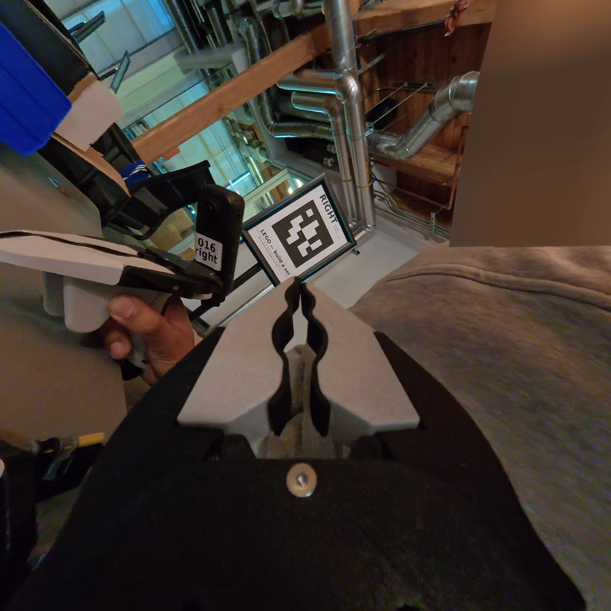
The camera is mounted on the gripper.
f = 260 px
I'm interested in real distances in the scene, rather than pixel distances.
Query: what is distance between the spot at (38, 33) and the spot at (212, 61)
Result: 16.6 feet
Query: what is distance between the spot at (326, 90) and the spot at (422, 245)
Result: 6.2 feet
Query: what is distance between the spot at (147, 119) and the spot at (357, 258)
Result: 14.8 feet
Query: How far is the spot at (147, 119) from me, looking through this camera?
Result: 14.8 feet
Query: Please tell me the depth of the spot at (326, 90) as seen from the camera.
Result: 7.7 feet
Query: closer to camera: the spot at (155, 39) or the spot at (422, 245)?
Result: The spot at (422, 245)
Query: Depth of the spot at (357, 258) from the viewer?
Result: 10.8 feet
